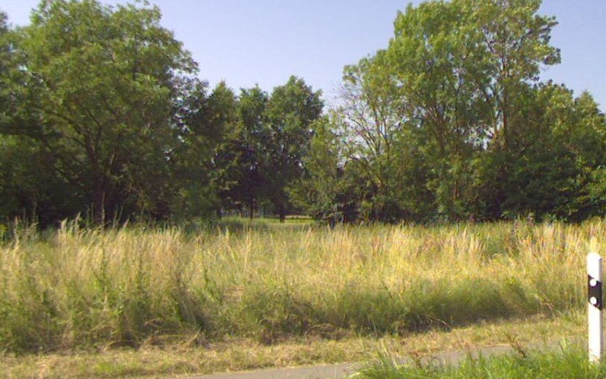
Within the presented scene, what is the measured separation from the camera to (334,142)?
49614 millimetres

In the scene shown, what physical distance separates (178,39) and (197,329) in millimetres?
38511

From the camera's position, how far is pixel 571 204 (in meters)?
44.2

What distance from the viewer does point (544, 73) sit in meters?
50.2

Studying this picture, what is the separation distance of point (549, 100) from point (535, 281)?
120 ft

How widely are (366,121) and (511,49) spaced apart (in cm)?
1402

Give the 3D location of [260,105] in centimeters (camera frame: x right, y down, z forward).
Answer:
(-439, -848, 7819)

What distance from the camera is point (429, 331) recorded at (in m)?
10.1

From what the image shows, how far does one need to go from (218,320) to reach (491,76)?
4950cm

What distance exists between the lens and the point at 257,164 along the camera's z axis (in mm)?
73585

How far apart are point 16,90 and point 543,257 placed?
97.0 feet

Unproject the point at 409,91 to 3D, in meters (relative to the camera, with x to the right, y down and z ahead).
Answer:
(7.20, -6.28, 49.52)

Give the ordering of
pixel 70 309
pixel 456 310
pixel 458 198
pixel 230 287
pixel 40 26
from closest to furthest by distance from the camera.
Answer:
pixel 70 309 < pixel 230 287 < pixel 456 310 < pixel 40 26 < pixel 458 198

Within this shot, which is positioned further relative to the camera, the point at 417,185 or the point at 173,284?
the point at 417,185

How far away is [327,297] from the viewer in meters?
10.3

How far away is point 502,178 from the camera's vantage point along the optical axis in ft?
157

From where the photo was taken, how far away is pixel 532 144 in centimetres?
4515

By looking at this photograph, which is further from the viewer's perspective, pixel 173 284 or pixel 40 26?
pixel 40 26

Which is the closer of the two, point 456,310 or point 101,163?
point 456,310

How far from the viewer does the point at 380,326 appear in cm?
1020

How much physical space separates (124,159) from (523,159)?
83.9ft

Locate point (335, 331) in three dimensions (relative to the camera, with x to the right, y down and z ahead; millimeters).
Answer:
(448, 1843, 9946)

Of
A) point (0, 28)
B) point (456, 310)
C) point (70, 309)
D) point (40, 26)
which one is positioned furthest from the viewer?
point (0, 28)
